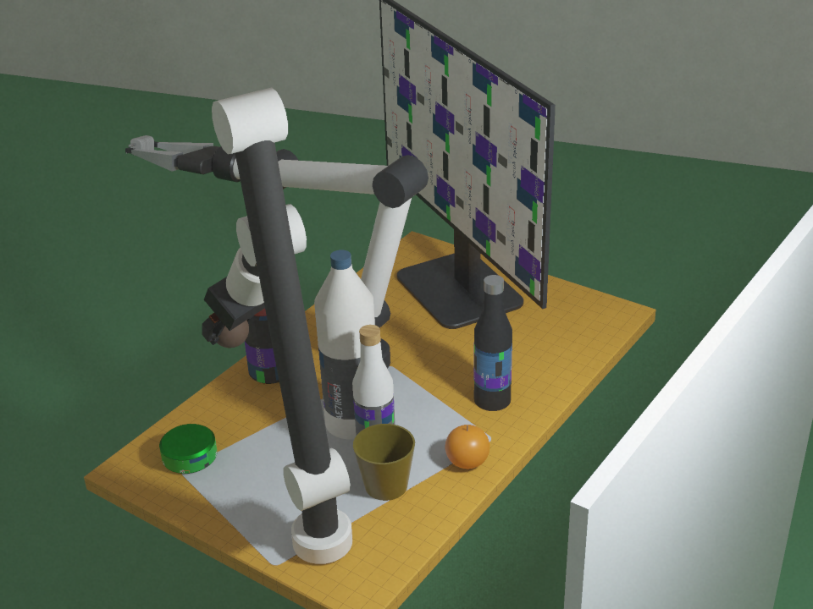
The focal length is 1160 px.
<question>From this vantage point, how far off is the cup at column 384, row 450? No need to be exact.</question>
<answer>About 1.7 m</answer>
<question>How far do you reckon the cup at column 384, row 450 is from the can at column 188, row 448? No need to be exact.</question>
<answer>About 0.3 m</answer>
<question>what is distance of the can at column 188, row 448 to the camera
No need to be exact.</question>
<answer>About 1.8 m</answer>
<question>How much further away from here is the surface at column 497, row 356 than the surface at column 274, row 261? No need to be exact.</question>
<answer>About 0.4 m</answer>
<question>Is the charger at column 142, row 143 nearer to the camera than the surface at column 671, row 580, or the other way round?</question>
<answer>The surface at column 671, row 580</answer>
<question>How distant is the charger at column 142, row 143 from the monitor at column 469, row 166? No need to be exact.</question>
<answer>About 0.6 m</answer>
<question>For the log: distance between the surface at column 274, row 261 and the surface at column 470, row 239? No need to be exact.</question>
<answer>About 0.7 m</answer>
